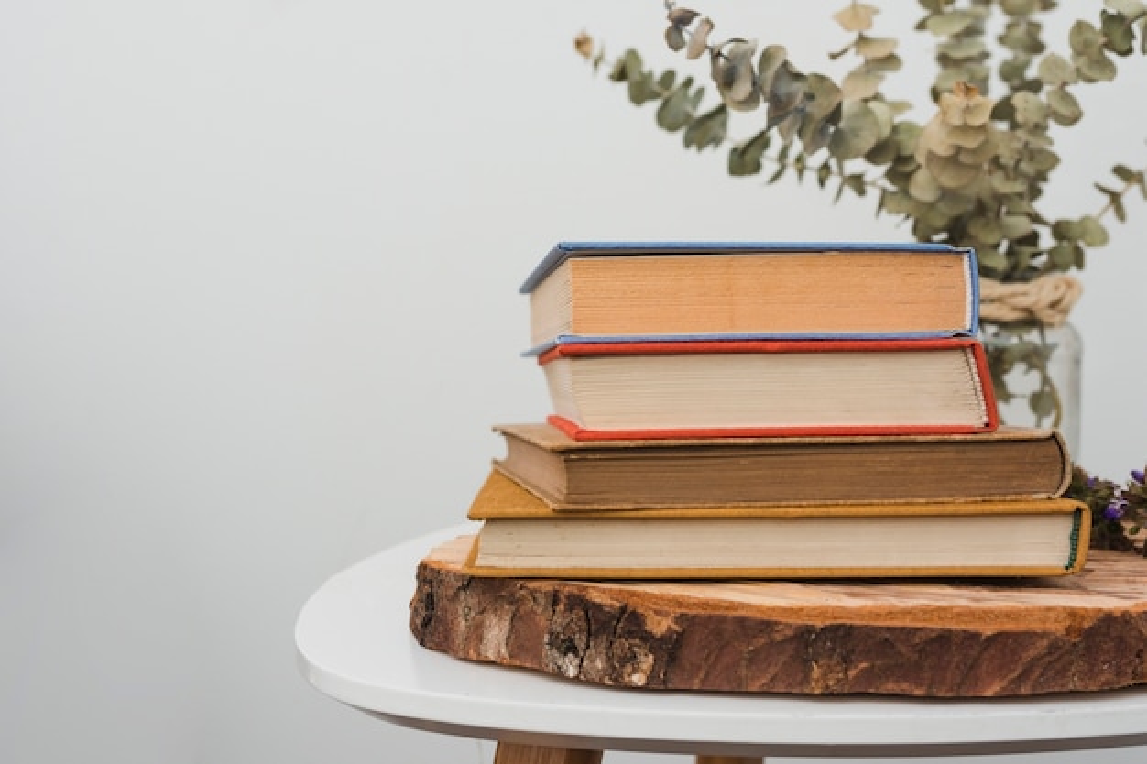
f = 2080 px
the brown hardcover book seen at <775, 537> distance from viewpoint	27.6 in
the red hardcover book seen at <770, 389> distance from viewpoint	27.9 in
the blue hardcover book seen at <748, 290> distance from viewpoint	28.0 in
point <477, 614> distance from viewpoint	27.5 in
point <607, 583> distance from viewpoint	26.9 in
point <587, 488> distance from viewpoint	27.3 in
